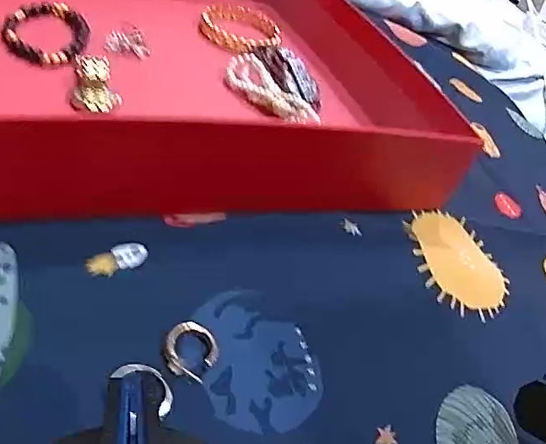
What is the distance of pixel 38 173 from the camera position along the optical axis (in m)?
0.160

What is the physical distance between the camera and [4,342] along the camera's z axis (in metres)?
0.142

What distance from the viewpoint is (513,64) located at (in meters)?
0.590

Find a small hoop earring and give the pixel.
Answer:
(189, 345)

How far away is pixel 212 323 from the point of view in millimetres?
178

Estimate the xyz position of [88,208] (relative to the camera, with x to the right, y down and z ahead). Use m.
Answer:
(-0.067, -0.006, 0.181)

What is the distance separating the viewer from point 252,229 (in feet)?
0.703

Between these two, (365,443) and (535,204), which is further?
(535,204)

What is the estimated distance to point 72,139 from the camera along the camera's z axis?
155 mm

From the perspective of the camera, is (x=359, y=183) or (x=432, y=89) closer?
(x=359, y=183)

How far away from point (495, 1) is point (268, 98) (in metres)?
0.765

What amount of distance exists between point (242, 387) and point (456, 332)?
0.111 metres

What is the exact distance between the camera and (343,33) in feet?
1.110

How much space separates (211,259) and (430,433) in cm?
11.0

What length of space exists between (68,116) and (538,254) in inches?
11.18

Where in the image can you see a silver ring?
(166, 400)

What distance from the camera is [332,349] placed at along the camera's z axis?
0.630ft

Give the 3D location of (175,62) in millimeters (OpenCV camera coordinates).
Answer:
(-54, -94, 292)

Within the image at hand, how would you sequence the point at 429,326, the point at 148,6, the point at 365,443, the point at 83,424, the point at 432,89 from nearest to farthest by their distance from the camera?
the point at 83,424
the point at 365,443
the point at 429,326
the point at 432,89
the point at 148,6

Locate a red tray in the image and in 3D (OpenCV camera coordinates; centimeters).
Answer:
[201, 169], at (-2.6, -1.9, 18.8)
